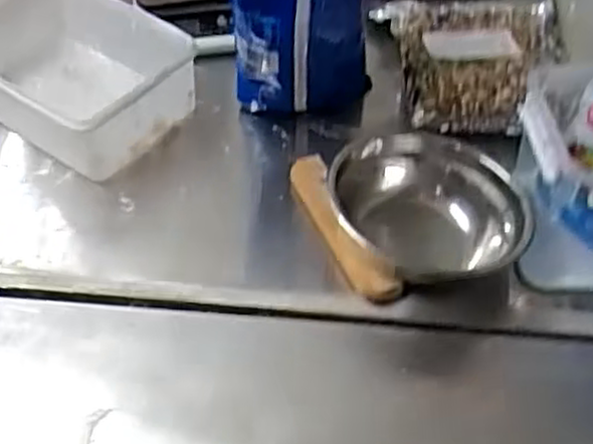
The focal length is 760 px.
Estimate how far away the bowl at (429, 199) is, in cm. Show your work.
Edge pixels: (332, 207), (531, 207)
Actual span ≈ 15.2 cm
Apparent span = 531 - 332 = 199 px
Depth = focal length · actual span / apparent span = 760 · 15.2 / 199 = 58.1 cm
